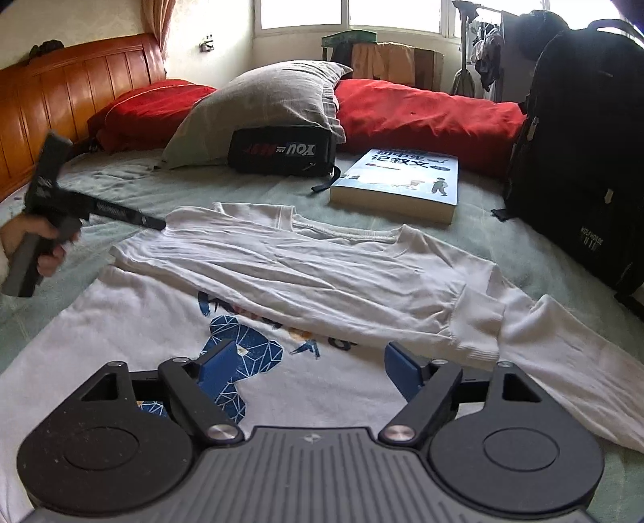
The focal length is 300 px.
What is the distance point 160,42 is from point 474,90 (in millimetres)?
1852

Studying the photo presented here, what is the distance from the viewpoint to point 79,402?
0.06 meters

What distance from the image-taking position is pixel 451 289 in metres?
0.25

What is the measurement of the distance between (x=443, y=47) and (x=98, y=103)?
218.9 cm

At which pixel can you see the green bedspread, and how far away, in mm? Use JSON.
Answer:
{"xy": [193, 189], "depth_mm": 504}

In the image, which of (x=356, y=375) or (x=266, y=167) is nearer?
(x=356, y=375)

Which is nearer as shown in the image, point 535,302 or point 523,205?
point 535,302

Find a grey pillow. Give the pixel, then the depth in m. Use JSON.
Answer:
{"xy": [266, 105], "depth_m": 0.553}

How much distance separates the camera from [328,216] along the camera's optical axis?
1.294 ft

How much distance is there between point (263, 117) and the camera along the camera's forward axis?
1.791 feet

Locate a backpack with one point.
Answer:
(584, 153)

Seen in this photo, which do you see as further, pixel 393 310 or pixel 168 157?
pixel 168 157

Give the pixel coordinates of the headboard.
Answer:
[69,93]

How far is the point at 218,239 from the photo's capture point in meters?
0.34

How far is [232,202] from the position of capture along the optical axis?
0.44m

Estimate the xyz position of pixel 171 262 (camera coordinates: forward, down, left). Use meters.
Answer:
(0.301, -0.015, 0.152)

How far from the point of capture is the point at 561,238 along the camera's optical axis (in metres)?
0.35

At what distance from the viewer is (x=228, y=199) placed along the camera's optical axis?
0.45 metres

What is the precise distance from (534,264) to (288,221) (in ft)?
1.08

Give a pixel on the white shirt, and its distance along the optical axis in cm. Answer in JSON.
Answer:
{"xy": [306, 274], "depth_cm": 27.6}

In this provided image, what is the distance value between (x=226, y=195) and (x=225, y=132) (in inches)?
7.97

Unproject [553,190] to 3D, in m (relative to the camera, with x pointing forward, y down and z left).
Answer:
(0.347, -0.136, -0.384)
